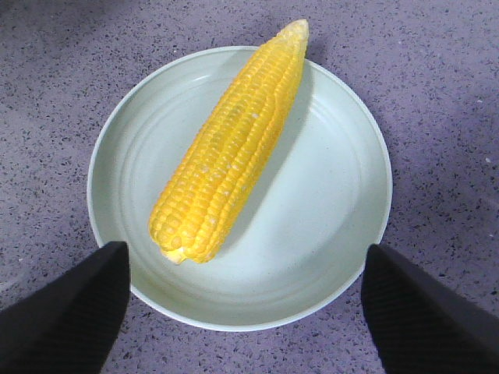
[request] Looking at this frame, should the TCP go left to align with the white plate near (x=291, y=253)?
[reply] No
[request] whats the distance gripper tips -> the cob near (x=198, y=206)
Round it. Say it as you would aloud.
[reply] Four inches
[request] Distance the end effector must still advance to come level with the white plate near (x=291, y=253)? Round it. Say it as you would aloud.
[reply] Four inches
